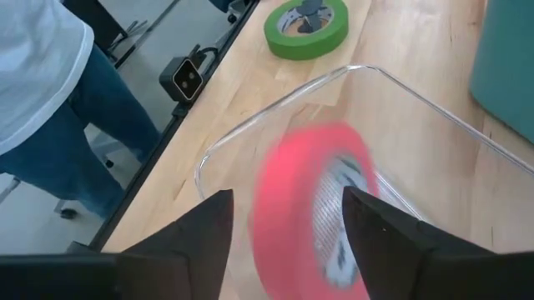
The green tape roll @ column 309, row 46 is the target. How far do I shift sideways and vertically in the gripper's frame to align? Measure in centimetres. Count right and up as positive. 4.8, 6.1
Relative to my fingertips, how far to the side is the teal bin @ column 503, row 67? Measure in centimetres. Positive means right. 17.8
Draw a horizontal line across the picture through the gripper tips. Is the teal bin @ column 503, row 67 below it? no
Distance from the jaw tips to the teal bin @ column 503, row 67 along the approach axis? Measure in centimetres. 12.6
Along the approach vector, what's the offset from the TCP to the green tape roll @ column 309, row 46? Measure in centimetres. 28.7
